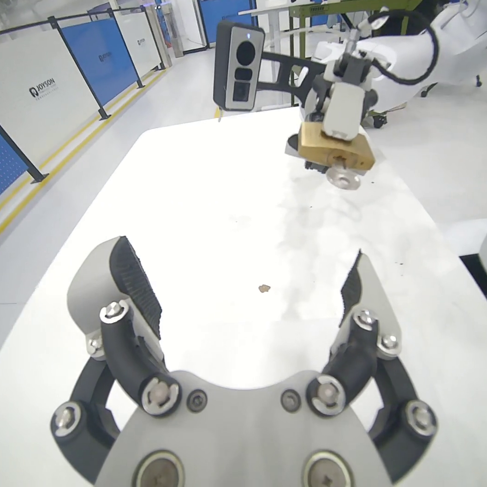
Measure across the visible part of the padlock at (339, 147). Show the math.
Physical size ≈ 4.7 cm
Opposite edges: (297, 137), (375, 157)
Size in the image = sqrt((375 - 297)^2 + (157 - 137)^2) = 81 px
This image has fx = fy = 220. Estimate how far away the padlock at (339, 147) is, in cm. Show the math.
Depth = focal length * physical size / size in the image = 220 * 4.7 / 81 = 12.8 cm
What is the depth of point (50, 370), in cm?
23.6
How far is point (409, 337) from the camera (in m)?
0.212
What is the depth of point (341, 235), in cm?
30.7
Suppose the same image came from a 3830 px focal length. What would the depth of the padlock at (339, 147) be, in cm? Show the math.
Depth = focal length * physical size / size in the image = 3830 * 4.7 / 81 = 222.2 cm
